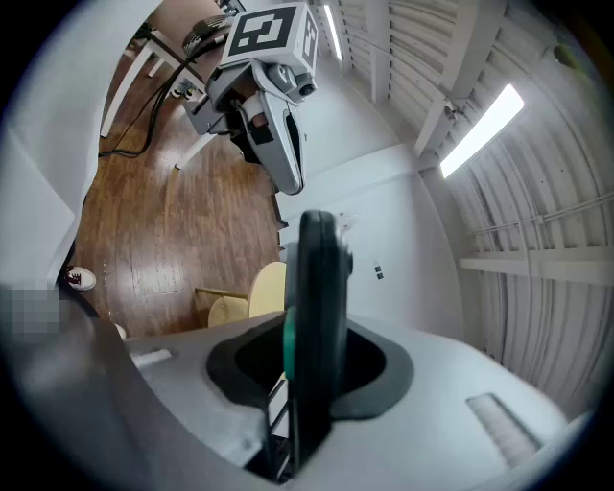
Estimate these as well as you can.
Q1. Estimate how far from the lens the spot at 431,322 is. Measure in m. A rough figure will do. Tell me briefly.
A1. Estimated at 1.7 metres.

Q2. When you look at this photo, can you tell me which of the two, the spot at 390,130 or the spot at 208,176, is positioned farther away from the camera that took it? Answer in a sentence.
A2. The spot at 390,130 is deeper.

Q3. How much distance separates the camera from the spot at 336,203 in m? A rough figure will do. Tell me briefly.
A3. Close to 2.3 metres.

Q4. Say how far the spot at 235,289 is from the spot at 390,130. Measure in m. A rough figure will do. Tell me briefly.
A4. Close to 3.4 metres.

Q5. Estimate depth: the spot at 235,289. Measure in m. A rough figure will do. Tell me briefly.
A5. 1.3 metres from the camera.

